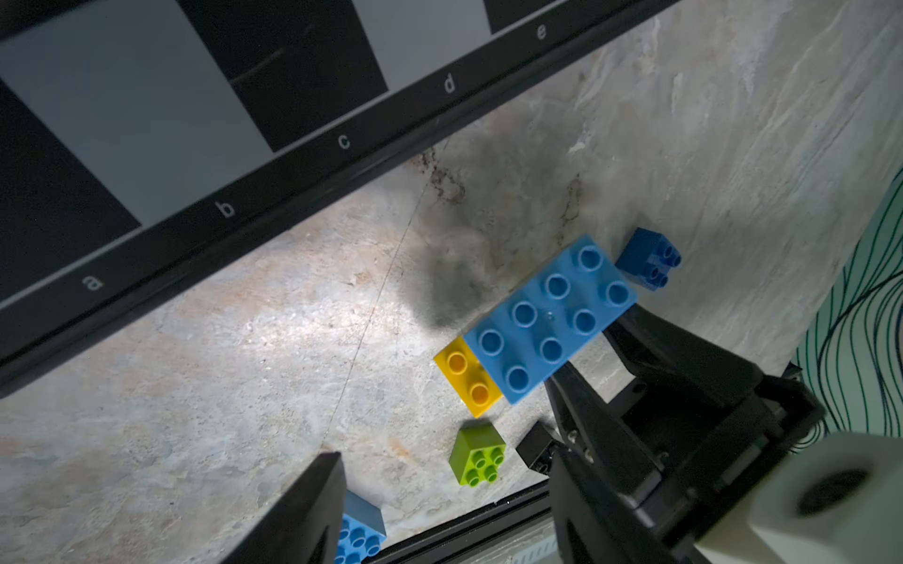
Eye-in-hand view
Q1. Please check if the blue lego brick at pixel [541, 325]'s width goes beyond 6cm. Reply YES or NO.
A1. NO

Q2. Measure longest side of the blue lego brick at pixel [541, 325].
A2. roughly 7.1cm

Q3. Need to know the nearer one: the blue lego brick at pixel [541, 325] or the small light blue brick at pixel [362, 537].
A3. the blue lego brick

